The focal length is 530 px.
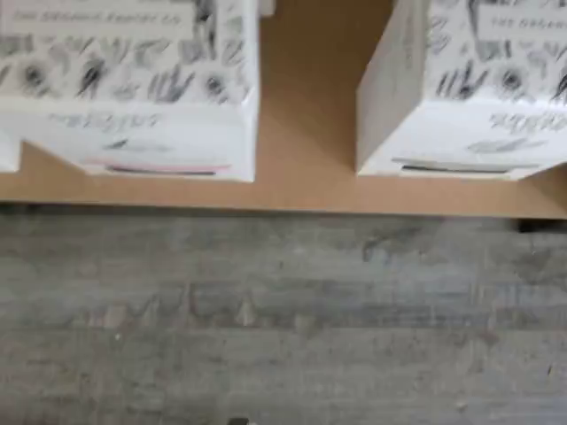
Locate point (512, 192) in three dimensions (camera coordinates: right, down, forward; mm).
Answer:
(166, -22, 402)

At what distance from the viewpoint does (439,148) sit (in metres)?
0.300

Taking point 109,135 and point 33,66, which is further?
point 109,135

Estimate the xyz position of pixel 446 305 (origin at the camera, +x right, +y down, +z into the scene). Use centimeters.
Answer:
(13.5, 7.2, 46.3)

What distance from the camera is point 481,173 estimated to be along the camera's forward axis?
1.218 ft

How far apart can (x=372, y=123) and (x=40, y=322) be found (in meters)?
0.315

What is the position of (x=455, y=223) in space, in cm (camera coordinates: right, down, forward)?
(14.5, 0.1, 47.2)

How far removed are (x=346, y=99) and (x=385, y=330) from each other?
0.197 m

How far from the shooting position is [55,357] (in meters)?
0.441

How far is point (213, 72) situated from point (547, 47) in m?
0.137

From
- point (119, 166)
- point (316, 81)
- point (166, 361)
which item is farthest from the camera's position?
point (166, 361)

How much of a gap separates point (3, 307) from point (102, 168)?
0.179 m

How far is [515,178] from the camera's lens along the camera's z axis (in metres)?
0.391

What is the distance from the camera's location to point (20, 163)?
387 millimetres

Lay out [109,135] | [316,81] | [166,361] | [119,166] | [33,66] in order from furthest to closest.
[166,361]
[316,81]
[119,166]
[109,135]
[33,66]

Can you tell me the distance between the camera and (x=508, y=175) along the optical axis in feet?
1.247

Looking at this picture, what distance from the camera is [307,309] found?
456 mm

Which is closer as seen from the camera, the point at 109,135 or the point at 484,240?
the point at 109,135

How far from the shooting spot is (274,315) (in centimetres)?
45.4

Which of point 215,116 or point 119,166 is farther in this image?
point 119,166

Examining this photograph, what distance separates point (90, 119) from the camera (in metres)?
0.231

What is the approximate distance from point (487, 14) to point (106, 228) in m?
0.346

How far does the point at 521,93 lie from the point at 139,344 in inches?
13.79
